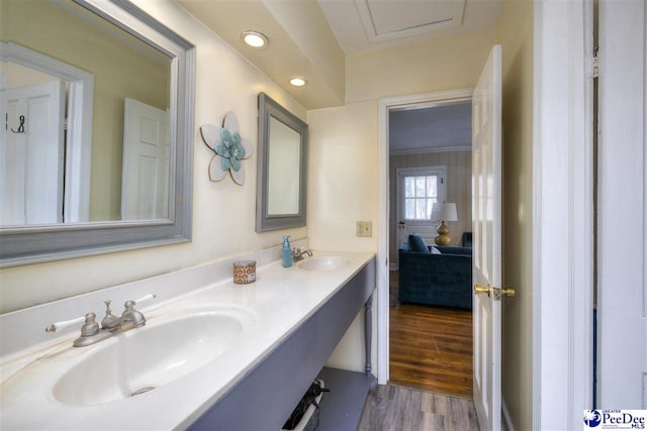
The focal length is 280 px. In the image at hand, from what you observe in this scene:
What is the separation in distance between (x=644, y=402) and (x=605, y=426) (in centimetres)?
14

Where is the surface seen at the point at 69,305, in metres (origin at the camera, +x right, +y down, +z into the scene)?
(-0.65, 0.23, 0.70)

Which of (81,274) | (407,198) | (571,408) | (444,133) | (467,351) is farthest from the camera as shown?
(407,198)

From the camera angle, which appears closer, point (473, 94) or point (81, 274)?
point (81, 274)

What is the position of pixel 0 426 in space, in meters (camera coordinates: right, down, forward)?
(-0.47, 0.30, 0.40)

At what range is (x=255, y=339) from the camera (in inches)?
26.1

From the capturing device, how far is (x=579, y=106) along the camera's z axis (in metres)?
0.90

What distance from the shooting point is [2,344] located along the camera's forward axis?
584 mm

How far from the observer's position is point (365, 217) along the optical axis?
2.03 metres

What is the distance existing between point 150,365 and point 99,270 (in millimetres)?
310

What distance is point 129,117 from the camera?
89 cm

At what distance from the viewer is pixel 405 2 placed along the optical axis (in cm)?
158

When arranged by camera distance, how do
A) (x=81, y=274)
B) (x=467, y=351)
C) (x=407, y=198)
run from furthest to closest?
(x=407, y=198)
(x=467, y=351)
(x=81, y=274)

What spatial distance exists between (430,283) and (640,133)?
288 cm

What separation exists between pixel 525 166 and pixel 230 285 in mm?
1348

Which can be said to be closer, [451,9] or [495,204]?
[495,204]

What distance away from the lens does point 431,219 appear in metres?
5.13

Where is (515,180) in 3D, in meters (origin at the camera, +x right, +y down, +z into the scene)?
(0.93, -0.17, 1.34)

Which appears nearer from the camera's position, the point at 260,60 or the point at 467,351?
the point at 260,60

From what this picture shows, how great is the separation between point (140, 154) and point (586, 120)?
4.80 feet

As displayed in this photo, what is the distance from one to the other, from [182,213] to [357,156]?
134cm

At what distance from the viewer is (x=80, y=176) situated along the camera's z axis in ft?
2.50

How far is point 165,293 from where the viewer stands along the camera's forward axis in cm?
95
